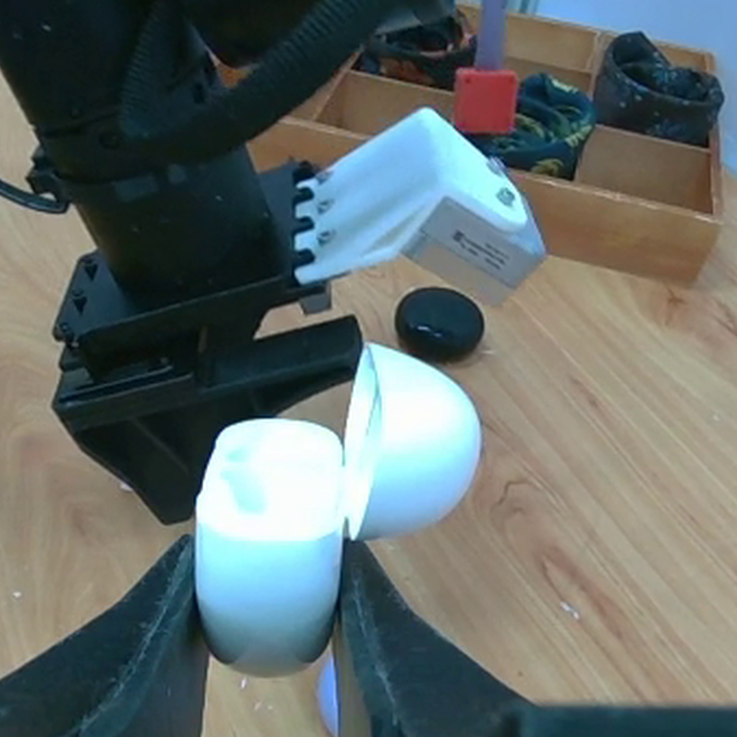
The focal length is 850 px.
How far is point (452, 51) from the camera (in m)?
0.60
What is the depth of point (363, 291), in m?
0.50
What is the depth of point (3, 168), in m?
0.56
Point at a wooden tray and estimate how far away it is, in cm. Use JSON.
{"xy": [644, 203], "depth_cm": 50.3}
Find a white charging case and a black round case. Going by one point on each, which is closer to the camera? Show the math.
White charging case: at (269, 537), depth ≈ 10.8 cm
Black round case: at (443, 321), depth ≈ 45.6 cm
Comparison: 10.8 < 45.6
Answer: white charging case
